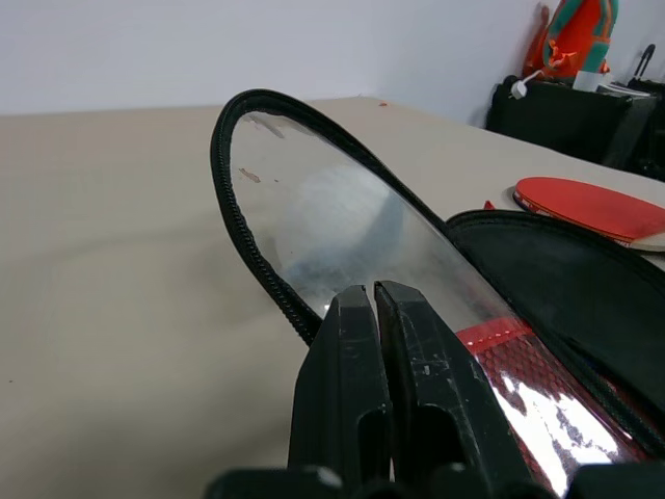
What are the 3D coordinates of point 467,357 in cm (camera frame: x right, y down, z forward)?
(2.2, 1.8, 6.8)

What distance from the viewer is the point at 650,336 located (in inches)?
8.88

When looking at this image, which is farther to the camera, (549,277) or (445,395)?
(549,277)

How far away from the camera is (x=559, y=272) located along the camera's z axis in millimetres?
261

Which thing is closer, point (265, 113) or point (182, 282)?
point (265, 113)

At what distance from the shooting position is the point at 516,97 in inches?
39.82

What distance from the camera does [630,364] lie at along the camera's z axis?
0.671 ft

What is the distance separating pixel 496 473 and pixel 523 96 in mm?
1128

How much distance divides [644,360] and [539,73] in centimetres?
103.4

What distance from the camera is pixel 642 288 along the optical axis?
257 mm

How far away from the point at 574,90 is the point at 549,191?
672 millimetres

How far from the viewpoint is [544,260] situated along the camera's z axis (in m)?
0.269

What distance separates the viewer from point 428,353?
6.8 cm

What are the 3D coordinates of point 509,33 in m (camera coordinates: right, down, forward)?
(0.429, -0.542, 0.997)

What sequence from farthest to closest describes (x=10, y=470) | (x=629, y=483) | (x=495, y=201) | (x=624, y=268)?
(x=495, y=201) > (x=624, y=268) > (x=10, y=470) > (x=629, y=483)

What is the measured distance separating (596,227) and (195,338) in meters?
0.369

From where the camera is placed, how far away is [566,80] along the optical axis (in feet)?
3.316

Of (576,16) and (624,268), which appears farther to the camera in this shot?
(576,16)

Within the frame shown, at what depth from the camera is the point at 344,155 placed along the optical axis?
0.648 ft

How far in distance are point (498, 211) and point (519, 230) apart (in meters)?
0.020

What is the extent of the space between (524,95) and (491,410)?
111.9 centimetres

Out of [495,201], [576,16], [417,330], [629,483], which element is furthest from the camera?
[576,16]

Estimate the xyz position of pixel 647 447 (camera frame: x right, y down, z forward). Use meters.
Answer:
(0.104, 0.066, 0.135)
